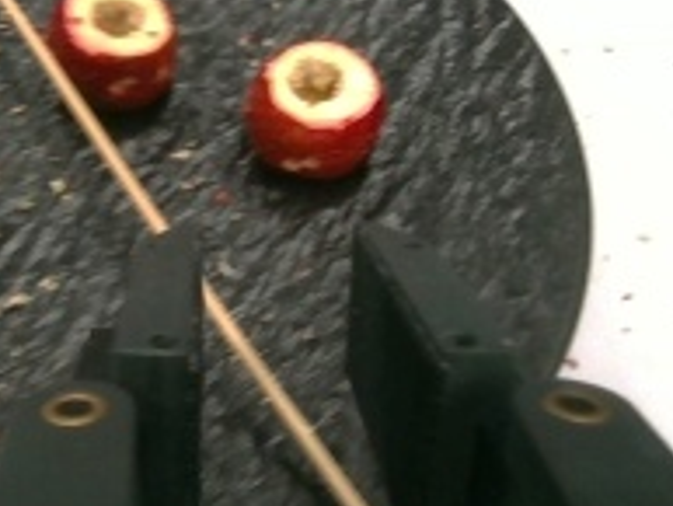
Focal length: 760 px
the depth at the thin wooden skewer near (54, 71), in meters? 0.168
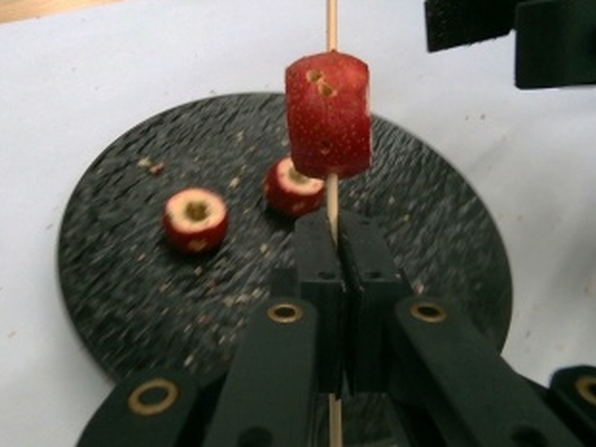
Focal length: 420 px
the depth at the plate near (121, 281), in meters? 0.171
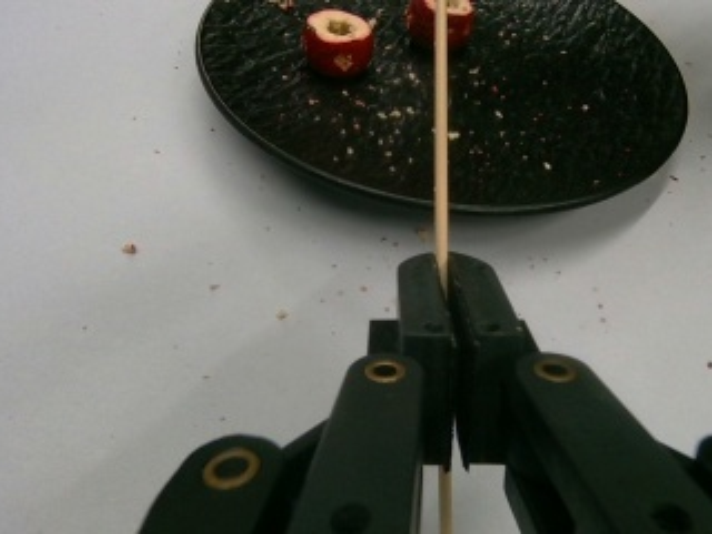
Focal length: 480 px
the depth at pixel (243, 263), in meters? 0.162
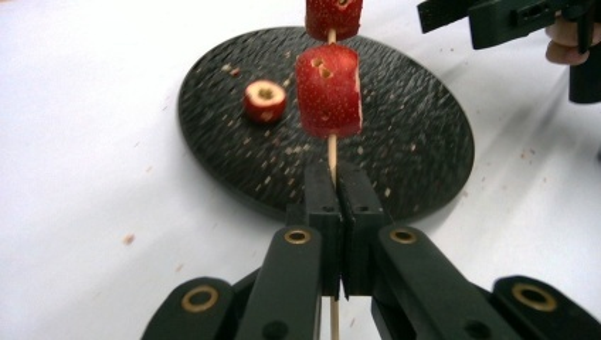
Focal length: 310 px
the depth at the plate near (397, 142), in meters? 0.222
